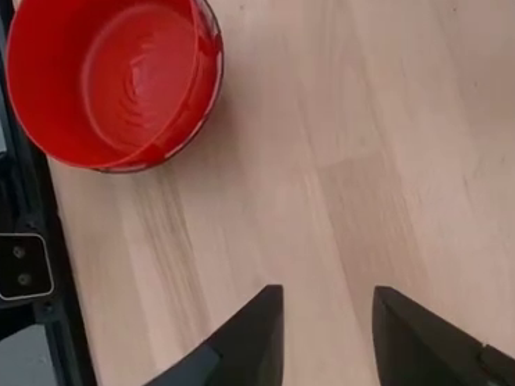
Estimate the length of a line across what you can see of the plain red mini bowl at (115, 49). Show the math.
Physical size ≈ 12.2 cm
Edges: (7, 79), (220, 79)
Size in the image = 220 - 7 = 213 px
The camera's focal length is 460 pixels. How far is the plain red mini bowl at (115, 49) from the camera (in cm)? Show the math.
Depth = focal length * physical size / size in the image = 460 * 12.2 / 213 = 26.3 cm
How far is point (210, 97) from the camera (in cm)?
24.7
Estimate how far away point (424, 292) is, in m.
0.276
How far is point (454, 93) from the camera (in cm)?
27.5
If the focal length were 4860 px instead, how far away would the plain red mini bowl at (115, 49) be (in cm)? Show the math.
Depth = focal length * physical size / size in the image = 4860 * 12.2 / 213 = 278.4 cm
